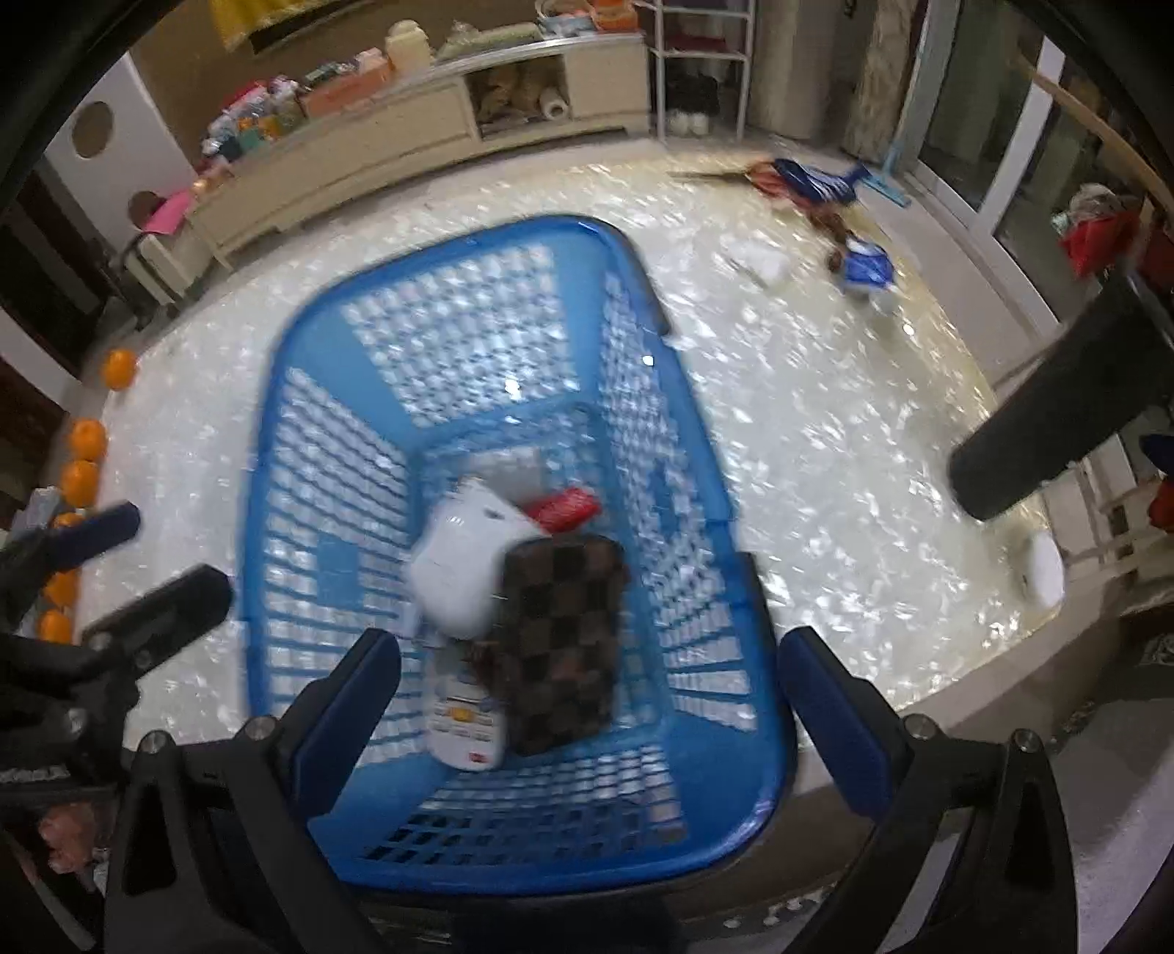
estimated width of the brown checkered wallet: 3 inches
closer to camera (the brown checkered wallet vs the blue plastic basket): the brown checkered wallet
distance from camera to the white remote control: 9 inches
